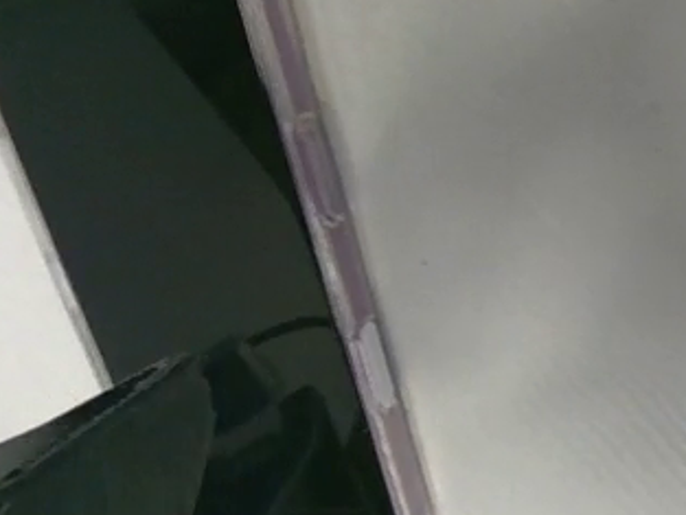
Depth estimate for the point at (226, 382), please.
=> Around 21.6cm.
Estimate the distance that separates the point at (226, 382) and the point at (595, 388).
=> Best guess: 8.3cm.
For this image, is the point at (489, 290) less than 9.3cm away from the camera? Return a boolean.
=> false
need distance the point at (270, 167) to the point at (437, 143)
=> I get 3.3cm.
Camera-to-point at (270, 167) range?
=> Looks like 18.4cm.
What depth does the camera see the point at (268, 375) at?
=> Close to 20.9cm.
